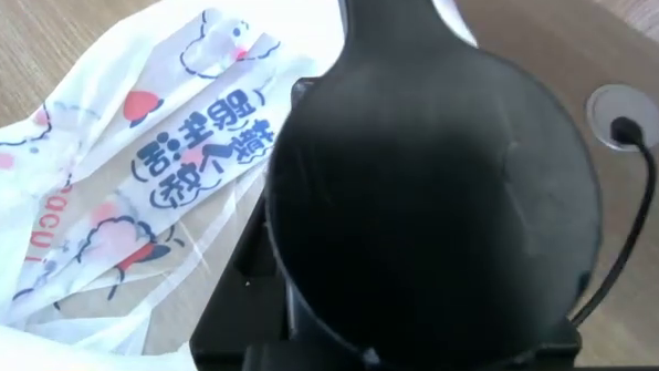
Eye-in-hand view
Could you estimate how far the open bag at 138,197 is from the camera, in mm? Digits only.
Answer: 257
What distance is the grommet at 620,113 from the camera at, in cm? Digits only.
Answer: 28.1
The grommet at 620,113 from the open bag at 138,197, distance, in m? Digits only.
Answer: 0.370
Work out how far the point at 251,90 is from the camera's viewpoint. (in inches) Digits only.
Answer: 11.2
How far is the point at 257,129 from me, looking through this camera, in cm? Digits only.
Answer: 27.6
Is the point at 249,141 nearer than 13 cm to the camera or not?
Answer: no
